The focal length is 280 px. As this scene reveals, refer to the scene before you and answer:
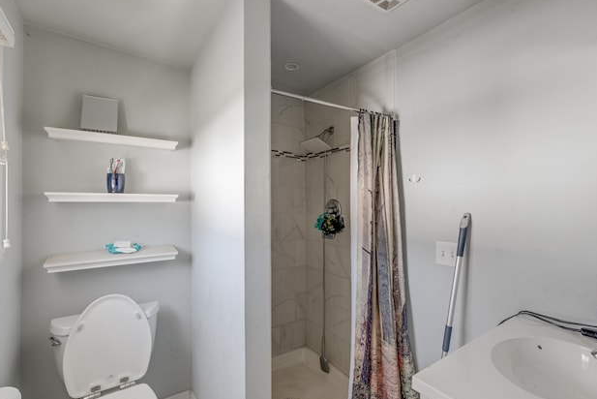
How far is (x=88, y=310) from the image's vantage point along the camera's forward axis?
4.93 ft

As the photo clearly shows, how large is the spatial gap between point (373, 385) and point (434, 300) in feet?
1.96

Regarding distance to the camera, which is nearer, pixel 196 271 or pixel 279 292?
pixel 196 271

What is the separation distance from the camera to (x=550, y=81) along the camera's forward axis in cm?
117

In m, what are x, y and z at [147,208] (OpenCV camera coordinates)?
(-1.03, 0.06, 1.92)

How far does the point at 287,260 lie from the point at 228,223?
119 centimetres

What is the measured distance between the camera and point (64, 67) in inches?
67.1

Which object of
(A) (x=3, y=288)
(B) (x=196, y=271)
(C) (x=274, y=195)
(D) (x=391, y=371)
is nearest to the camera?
(A) (x=3, y=288)

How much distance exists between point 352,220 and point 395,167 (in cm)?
44

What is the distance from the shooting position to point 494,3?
1.34 m

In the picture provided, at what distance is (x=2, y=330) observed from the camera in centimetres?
126

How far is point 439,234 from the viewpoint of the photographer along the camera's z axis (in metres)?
1.55

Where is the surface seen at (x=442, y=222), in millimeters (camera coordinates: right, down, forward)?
(801, 126, 1539)

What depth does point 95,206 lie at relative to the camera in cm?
176

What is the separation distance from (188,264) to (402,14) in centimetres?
207

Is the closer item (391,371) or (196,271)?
(391,371)

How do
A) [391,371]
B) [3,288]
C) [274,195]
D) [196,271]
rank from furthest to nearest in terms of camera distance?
[274,195], [196,271], [391,371], [3,288]

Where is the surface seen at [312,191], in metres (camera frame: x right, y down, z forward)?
(0.12, -0.07, 2.52)

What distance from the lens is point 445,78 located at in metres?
1.54

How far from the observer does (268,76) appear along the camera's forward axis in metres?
1.33

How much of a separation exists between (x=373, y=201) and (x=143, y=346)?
1572 mm

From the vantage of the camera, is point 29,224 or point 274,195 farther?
point 274,195

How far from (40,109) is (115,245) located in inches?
34.9
